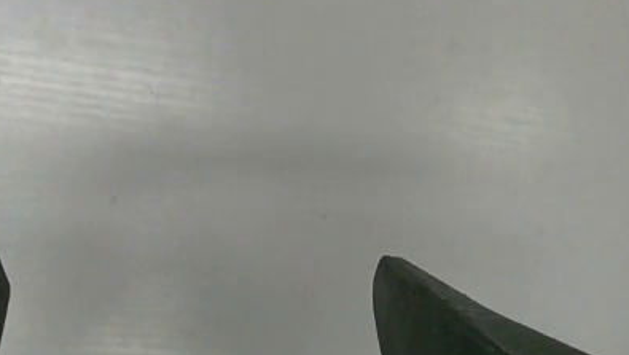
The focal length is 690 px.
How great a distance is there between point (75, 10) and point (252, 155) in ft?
0.319

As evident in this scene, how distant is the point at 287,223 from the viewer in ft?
1.017

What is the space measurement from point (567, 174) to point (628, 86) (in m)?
0.051

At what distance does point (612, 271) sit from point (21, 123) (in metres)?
0.285

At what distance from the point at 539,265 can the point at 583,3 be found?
0.405 feet

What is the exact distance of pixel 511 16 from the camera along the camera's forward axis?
334 millimetres

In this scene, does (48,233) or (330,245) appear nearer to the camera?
(48,233)

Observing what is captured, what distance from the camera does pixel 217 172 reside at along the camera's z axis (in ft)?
0.984

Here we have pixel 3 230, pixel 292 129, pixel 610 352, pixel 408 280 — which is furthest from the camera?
pixel 610 352

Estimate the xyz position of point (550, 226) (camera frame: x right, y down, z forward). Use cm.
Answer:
(10.9, 2.4, 34.6)

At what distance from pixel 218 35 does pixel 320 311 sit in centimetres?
13.1

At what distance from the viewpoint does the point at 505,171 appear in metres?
0.338

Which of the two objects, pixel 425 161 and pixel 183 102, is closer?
pixel 183 102

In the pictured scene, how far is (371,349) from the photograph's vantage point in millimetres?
325

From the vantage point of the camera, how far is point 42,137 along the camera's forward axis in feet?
0.912

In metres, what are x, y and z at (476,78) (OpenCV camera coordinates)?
(0.072, -0.045, 0.331)

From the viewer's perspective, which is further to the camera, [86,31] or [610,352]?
[610,352]

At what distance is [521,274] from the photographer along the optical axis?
1.127 feet

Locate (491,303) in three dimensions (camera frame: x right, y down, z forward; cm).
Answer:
(8.1, 6.0, 34.1)

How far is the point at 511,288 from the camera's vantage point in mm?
343

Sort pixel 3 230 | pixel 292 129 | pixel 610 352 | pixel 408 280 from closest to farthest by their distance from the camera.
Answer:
pixel 408 280 → pixel 3 230 → pixel 292 129 → pixel 610 352

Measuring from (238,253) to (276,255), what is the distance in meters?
0.017

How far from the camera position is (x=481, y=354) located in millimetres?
93
